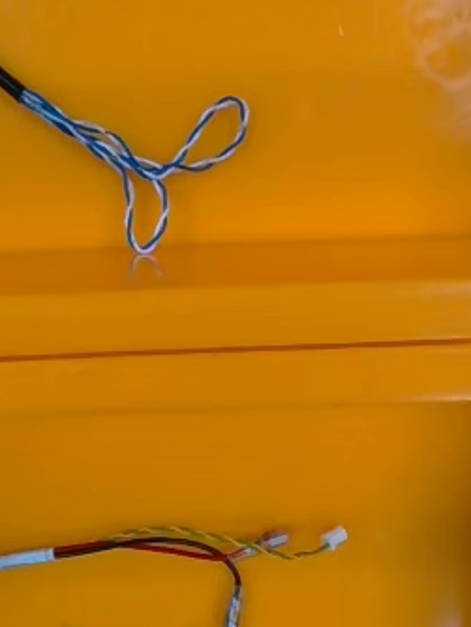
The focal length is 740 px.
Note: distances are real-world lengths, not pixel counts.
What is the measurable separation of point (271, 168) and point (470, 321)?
0.276ft

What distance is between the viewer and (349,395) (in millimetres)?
187

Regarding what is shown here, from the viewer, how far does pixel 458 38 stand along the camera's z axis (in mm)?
237

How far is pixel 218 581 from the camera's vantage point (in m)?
0.261

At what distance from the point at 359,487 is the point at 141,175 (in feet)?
0.421

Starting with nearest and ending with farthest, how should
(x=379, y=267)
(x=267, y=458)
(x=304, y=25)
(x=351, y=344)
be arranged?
(x=351, y=344), (x=379, y=267), (x=304, y=25), (x=267, y=458)

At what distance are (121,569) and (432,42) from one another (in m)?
0.200

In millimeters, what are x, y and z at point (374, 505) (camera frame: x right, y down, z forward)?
(49, 68, 260)

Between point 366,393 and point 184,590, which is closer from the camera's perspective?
point 366,393

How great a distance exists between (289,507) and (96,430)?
73mm

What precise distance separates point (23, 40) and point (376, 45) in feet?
0.346

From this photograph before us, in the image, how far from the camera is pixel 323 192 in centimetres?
24.1

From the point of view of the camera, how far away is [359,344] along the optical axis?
185mm

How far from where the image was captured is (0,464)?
0.247 metres

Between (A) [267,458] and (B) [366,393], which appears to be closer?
(B) [366,393]

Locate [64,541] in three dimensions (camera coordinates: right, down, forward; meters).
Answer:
(-0.061, 0.081, 0.253)

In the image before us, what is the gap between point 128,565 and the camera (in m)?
0.257

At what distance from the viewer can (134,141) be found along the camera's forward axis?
0.763 ft

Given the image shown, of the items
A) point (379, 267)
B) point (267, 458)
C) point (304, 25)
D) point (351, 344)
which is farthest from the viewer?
point (267, 458)

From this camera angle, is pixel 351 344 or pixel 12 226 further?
pixel 12 226

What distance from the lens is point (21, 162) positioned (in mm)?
231

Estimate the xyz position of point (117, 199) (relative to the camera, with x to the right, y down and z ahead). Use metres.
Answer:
(-0.037, -0.035, 0.235)

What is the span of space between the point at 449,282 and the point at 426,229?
0.212 ft
